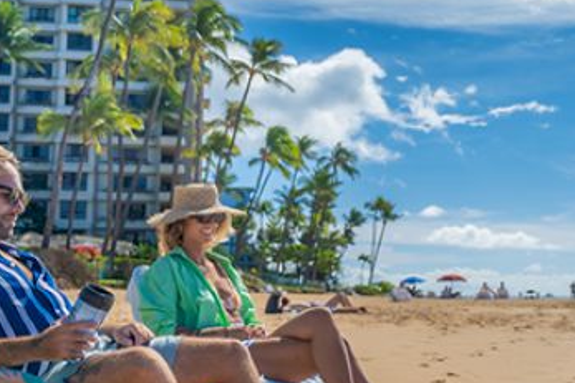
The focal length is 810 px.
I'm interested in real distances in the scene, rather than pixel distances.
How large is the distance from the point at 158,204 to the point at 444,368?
4711 centimetres

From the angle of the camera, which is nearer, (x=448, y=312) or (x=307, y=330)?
(x=307, y=330)

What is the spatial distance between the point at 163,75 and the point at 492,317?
74.4 ft

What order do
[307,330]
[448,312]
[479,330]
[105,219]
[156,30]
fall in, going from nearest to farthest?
[307,330]
[479,330]
[448,312]
[156,30]
[105,219]

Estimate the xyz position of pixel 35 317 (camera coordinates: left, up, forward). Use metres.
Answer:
(0.88, -0.44, 2.91)

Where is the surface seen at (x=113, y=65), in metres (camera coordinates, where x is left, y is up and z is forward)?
(7.85, 5.70, 37.45)

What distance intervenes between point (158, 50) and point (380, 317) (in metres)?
20.1

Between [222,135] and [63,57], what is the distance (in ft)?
49.8

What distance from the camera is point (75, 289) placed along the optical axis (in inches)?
812

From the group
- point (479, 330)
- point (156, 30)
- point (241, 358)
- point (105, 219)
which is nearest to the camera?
point (241, 358)

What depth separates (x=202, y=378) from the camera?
2.99 metres

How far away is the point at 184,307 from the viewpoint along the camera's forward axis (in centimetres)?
406

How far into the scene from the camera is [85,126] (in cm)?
3371

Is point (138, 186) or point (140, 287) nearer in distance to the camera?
point (140, 287)

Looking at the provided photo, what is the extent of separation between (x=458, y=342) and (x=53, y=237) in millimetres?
31888

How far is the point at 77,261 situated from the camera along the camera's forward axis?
846 inches

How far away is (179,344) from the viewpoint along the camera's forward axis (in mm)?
3060

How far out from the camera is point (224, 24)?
3668cm

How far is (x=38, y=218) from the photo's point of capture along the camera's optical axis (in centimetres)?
4826

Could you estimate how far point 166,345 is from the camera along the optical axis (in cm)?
308

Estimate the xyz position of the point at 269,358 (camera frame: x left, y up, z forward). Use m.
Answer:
(0.09, -0.79, 3.85)

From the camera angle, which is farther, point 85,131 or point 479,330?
point 85,131

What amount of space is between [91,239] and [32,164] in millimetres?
13638
